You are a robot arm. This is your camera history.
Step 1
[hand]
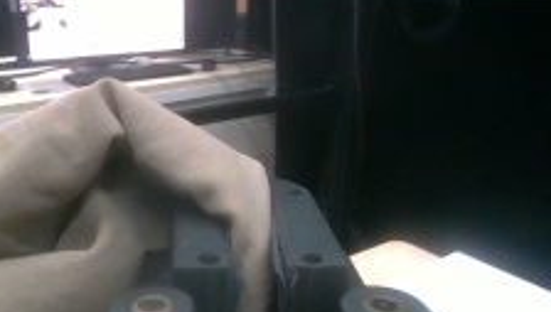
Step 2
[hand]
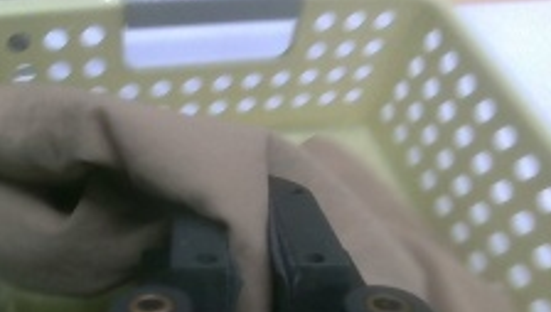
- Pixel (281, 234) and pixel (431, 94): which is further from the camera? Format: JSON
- {"result": "pixel (431, 94)"}
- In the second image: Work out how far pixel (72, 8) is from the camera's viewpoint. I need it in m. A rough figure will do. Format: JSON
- {"result_m": 0.2}
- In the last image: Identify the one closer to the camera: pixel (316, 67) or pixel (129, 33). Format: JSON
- {"result": "pixel (129, 33)"}
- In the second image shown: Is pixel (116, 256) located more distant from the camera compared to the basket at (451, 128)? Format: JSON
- {"result": false}
